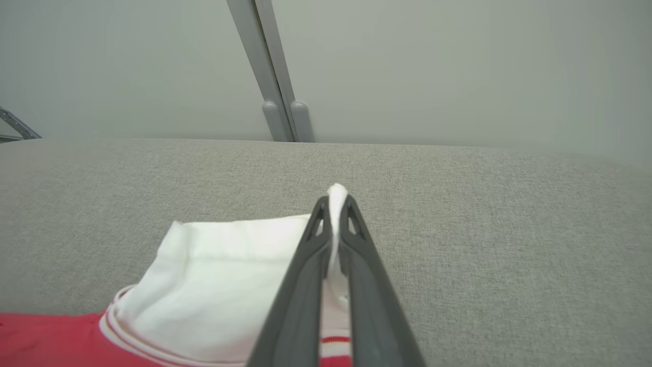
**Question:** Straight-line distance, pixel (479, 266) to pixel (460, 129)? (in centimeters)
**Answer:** 27.8

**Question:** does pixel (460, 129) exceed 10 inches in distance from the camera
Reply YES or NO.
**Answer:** YES

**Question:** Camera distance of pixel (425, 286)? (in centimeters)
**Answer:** 20.2

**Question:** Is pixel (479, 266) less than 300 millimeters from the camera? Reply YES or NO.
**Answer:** YES

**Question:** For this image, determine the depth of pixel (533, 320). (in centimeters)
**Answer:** 18.4

